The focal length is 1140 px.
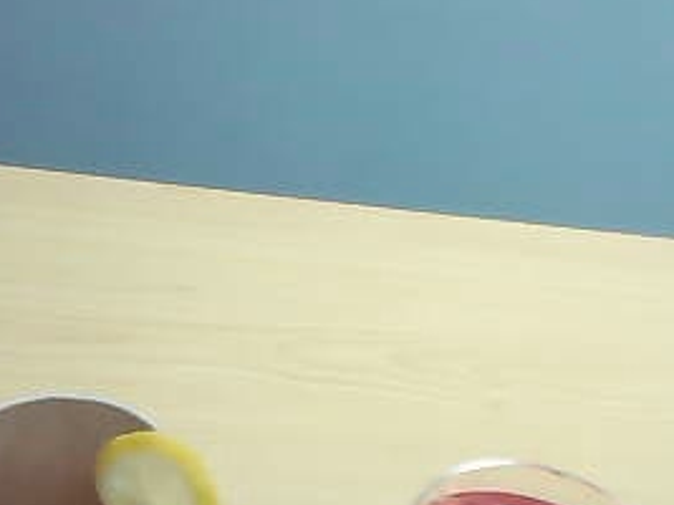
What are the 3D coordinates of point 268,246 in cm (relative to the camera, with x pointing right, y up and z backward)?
(-4.4, 0.4, -76.4)

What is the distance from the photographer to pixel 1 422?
43.8 centimetres

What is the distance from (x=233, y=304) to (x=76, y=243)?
10.7 centimetres

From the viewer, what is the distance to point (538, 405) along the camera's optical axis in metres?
0.656

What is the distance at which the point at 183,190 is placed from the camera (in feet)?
2.659

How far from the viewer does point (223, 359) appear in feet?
2.116

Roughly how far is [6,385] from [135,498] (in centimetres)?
21.8

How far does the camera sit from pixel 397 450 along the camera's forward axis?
0.598 meters

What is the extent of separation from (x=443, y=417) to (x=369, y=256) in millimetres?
173

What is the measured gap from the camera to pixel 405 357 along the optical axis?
677mm

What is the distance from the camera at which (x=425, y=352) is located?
2.249 feet

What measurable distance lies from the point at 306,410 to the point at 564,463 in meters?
0.143

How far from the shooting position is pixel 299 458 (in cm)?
58.3

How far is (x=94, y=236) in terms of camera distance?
73.8 cm

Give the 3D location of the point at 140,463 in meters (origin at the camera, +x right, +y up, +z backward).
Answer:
(-0.066, -0.072, -0.398)

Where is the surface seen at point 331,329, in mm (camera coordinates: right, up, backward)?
(-3, -46, -691)
